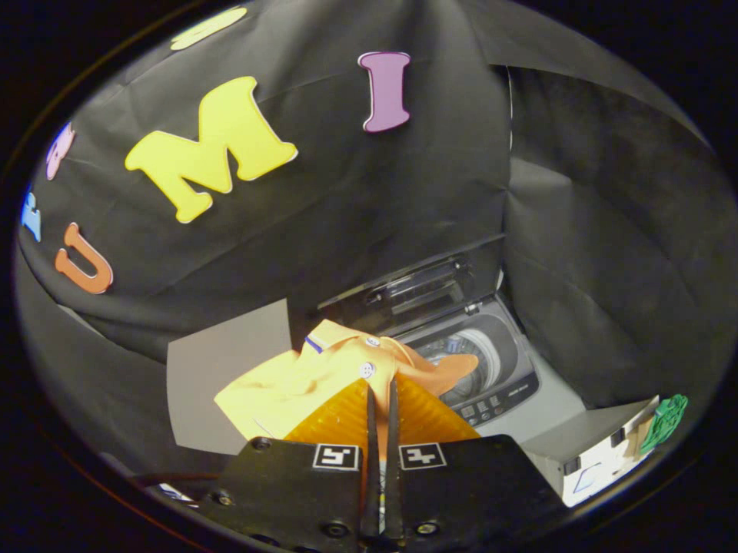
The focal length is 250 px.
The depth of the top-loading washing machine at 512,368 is 18 inches.
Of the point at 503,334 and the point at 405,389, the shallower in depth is the point at 405,389.
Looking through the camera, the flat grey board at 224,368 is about 14 inches away.
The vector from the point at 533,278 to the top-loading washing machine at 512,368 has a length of 19 inches.
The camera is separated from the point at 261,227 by 25 inches.
